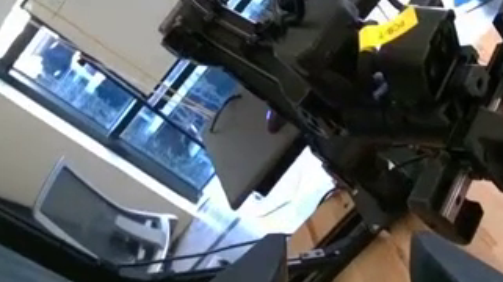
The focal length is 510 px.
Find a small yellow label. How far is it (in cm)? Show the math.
Position in the image: (379, 33)
Opposite edges: (359, 42), (416, 16)
Apparent size = √((416 - 359)² + (42 - 16)²) = 63 px
Real size ≈ 4.0 cm
Distance from the camera = focal length · real size / apparent size = 510 · 4.0 / 63 = 32.4 cm
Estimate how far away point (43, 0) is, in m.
3.018
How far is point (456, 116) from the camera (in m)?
0.331
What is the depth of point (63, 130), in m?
3.526
